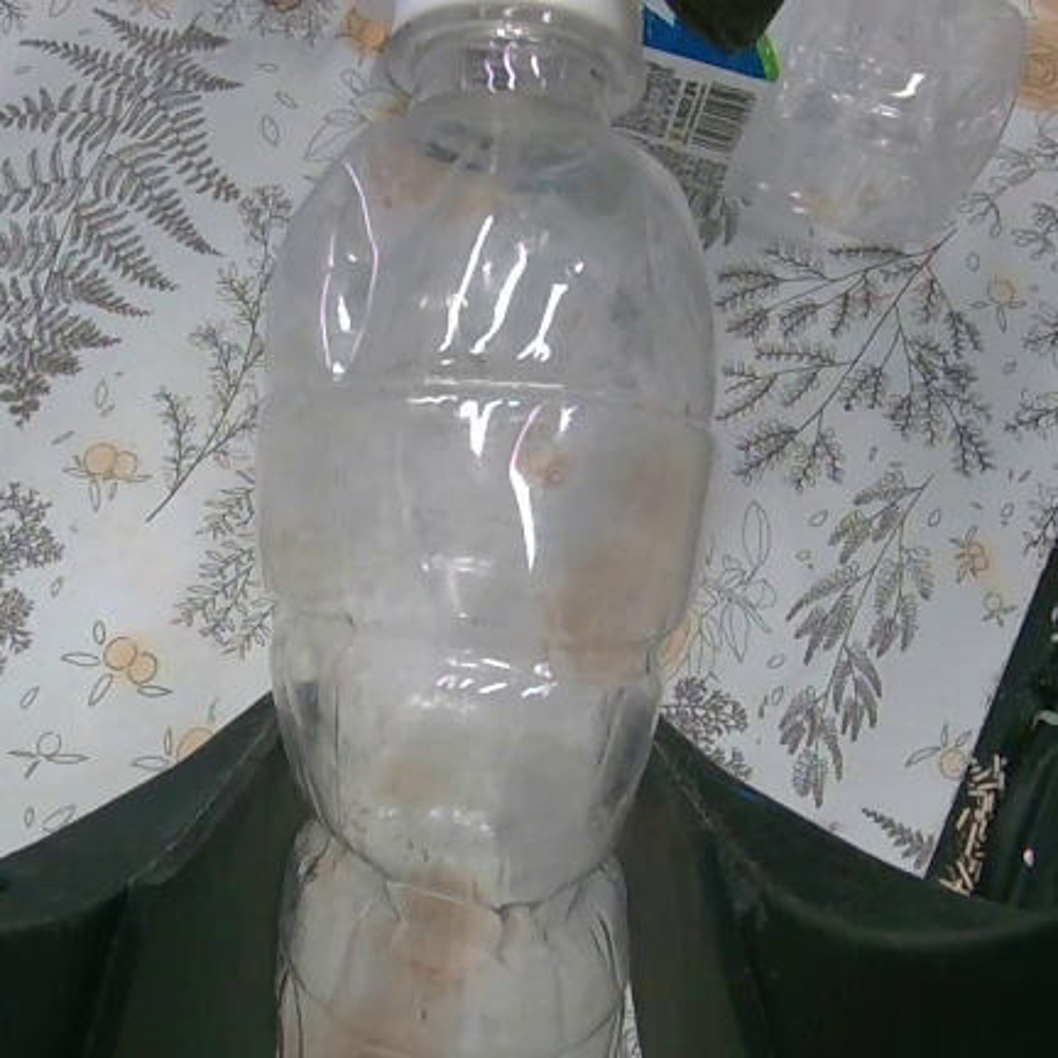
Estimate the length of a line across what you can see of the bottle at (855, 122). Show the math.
True span: about 7.0 cm
Edge pixels: (750, 122), (1005, 122)
Span in pixels = 1005 - 750 = 255 px
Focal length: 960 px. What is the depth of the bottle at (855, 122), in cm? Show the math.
Distance from the camera = focal length * true span / span in pixels = 960 * 7.0 / 255 = 26.4 cm
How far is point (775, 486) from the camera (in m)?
0.296
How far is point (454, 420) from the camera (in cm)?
9.4
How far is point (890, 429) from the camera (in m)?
0.303
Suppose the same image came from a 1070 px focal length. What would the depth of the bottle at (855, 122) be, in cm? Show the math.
Distance from the camera = focal length * true span / span in pixels = 1070 * 7.0 / 255 = 29.4 cm
